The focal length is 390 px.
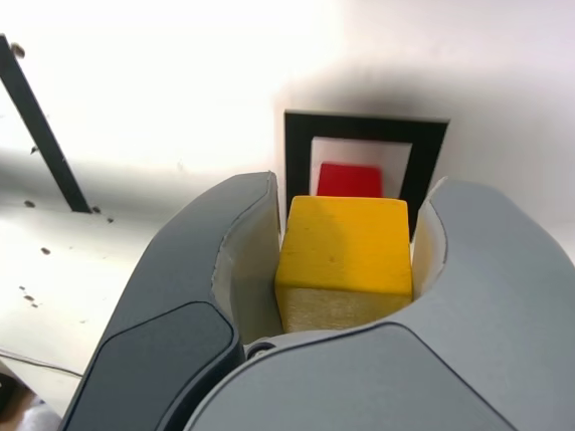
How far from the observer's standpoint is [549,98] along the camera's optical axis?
213 mm

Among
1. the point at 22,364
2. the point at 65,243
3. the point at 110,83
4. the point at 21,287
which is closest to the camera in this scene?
the point at 110,83

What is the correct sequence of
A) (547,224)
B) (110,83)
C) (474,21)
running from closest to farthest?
(474,21) → (110,83) → (547,224)

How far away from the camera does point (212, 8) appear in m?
0.204

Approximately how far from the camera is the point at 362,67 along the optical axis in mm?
215

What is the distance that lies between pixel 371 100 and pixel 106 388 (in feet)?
0.675

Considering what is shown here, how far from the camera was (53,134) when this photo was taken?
0.915 ft

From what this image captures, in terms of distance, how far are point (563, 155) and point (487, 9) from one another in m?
0.104

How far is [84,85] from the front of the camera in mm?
247

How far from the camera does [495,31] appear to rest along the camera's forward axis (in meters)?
0.194

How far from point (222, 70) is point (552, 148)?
0.652 feet

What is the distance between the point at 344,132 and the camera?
24.5cm

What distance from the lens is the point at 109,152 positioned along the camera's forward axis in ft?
0.930

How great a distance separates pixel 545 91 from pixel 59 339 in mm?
602

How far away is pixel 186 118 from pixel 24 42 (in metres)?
0.106

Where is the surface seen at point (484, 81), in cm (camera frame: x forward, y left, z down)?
(21.1, -10.5, -7.2)

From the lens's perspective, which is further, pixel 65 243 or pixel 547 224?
pixel 65 243

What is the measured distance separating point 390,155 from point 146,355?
0.214m

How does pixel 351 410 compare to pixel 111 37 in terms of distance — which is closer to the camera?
pixel 351 410

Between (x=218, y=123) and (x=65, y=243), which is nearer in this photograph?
(x=218, y=123)

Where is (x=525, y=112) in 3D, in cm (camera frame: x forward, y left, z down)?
(22.0, -13.2, -5.8)

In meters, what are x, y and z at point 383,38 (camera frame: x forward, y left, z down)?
(0.203, -0.050, -0.092)

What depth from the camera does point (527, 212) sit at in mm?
267
